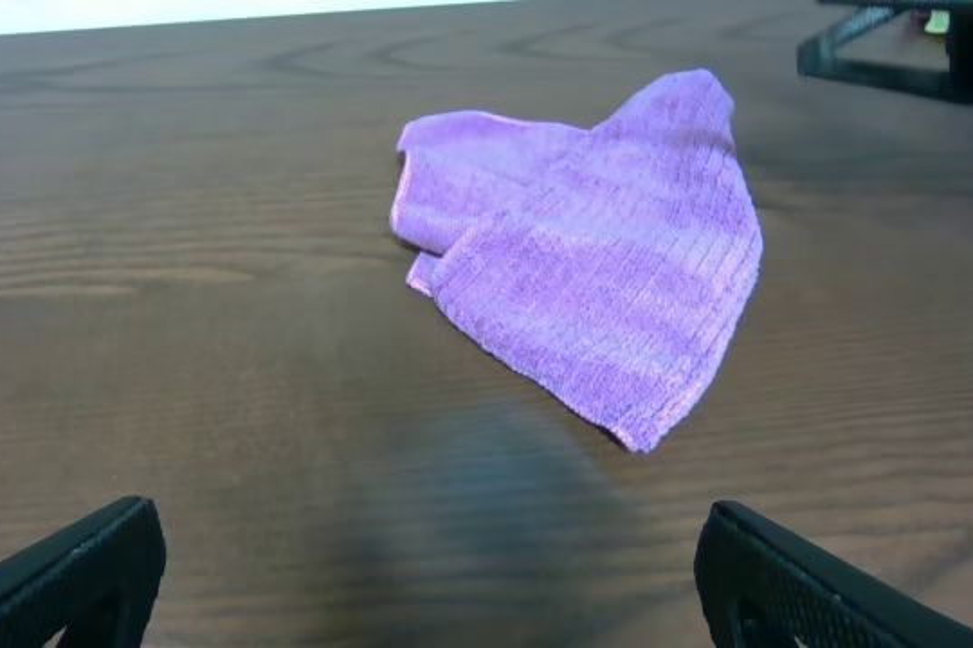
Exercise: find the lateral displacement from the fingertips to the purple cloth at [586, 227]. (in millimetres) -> right by 92mm
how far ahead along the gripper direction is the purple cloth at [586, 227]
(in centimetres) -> roughly 25.2cm
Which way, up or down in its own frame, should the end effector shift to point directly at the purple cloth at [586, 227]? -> down
